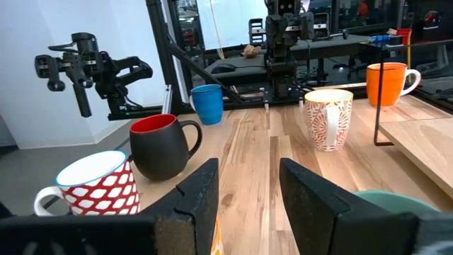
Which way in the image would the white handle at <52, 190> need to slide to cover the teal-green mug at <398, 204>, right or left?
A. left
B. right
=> B. right
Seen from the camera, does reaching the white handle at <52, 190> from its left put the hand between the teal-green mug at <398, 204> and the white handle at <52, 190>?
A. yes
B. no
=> B. no
